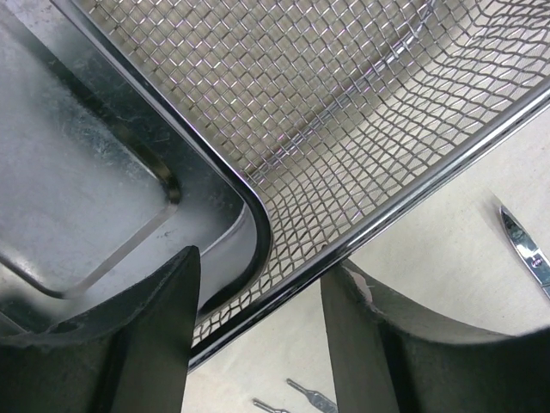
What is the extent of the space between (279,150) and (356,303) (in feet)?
0.312

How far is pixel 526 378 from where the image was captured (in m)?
0.038

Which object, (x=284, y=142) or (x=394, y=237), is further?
(x=394, y=237)

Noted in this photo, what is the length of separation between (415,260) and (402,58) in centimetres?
10.0

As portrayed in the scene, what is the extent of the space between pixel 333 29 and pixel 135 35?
0.080 metres

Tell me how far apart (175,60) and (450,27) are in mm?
114

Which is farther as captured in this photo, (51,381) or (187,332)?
(187,332)

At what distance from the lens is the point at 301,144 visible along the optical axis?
0.553ft

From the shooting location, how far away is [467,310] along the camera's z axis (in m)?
0.211

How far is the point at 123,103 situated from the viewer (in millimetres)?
158

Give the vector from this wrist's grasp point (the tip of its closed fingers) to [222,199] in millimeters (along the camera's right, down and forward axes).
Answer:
(-19, -23, 31)

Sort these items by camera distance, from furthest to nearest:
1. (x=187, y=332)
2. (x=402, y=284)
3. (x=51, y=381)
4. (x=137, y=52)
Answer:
1. (x=402, y=284)
2. (x=137, y=52)
3. (x=187, y=332)
4. (x=51, y=381)

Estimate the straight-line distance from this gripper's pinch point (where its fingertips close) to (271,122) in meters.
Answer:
0.058

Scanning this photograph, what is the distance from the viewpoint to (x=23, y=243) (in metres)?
0.178

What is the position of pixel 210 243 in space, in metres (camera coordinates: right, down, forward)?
(-0.033, 0.019, 0.189)

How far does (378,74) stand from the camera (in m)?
0.159

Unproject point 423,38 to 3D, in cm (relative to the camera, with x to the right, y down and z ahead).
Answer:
(6.1, -6.9, 15.4)

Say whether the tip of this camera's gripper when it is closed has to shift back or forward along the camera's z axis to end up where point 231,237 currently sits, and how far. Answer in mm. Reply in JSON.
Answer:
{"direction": "forward", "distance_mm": 33}

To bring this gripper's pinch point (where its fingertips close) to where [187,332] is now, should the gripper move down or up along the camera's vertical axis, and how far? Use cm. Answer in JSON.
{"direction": "down", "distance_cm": 2.1}

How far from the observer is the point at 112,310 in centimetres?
8.3

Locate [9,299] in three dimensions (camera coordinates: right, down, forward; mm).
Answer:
(-139, 49, 188)

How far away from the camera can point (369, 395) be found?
0.259 feet

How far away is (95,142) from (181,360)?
4.16 inches

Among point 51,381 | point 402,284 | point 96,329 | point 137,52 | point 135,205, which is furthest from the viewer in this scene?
point 402,284

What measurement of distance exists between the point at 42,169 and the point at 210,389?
0.155m

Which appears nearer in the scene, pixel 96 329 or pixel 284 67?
pixel 96 329

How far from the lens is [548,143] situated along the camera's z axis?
17.5cm
